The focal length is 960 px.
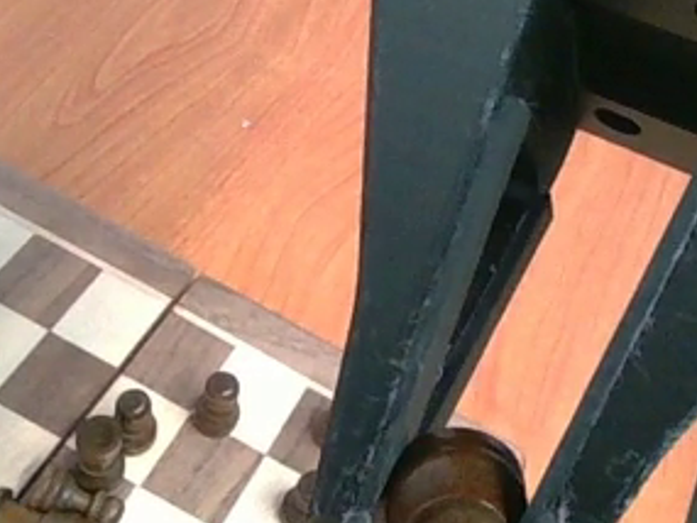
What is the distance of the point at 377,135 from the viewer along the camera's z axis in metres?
0.102

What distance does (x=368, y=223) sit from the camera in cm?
10.4

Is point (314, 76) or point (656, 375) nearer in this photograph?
point (656, 375)

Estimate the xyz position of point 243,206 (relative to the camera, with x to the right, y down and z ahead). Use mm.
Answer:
(-45, -24, 427)

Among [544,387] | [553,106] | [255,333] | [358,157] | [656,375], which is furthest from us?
[358,157]

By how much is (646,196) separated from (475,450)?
1.310 feet

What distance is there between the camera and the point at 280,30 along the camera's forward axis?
493 mm

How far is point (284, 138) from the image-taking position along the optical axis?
45.3 cm

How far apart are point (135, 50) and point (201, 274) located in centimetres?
14.7

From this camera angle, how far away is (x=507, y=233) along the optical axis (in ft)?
0.447

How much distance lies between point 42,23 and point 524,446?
0.295 meters

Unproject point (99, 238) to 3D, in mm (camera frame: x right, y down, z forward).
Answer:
(-93, -9, 373)

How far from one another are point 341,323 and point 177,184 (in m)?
0.096

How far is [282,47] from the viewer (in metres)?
0.486

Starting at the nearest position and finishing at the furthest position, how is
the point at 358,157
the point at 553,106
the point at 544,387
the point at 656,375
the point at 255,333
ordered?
the point at 656,375 < the point at 553,106 < the point at 255,333 < the point at 544,387 < the point at 358,157

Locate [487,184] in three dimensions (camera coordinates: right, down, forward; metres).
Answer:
(0.015, -0.008, 0.103)

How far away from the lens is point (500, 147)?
10.2cm

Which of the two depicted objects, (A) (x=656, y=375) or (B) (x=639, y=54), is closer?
(A) (x=656, y=375)

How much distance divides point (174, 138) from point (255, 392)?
0.144m

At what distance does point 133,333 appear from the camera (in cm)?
35.4

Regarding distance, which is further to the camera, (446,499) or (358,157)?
(358,157)

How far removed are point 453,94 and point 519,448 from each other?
1.010 ft

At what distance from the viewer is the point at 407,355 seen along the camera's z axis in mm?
104
